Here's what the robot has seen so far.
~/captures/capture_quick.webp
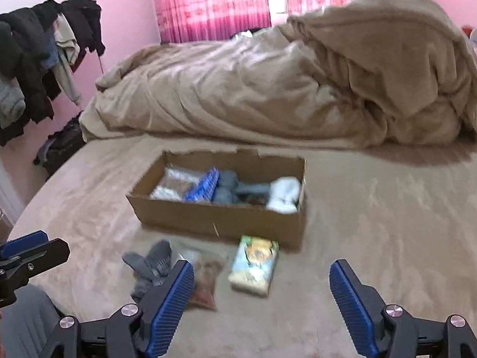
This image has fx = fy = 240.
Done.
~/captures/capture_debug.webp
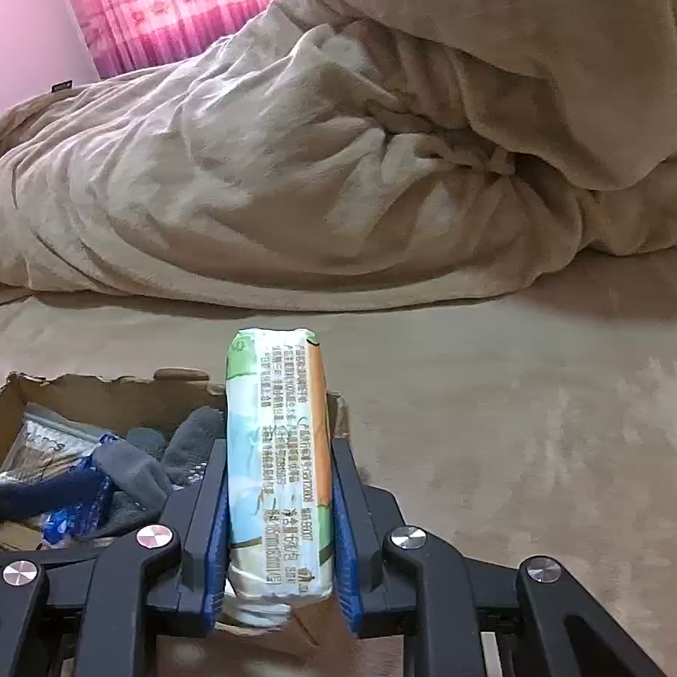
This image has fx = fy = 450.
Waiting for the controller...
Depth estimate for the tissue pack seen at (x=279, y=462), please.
3.6 inches
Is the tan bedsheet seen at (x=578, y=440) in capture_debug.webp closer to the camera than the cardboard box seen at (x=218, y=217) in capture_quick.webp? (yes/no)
yes
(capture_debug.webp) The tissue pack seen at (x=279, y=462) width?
0.9 inches
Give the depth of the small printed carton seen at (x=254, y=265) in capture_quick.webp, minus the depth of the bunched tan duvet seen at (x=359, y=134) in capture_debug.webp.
-1.9 inches
